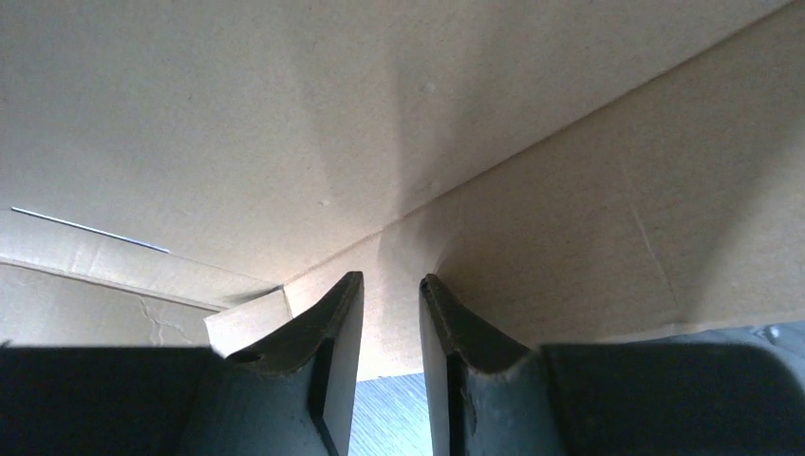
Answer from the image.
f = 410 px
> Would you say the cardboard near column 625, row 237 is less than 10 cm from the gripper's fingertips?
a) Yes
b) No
a
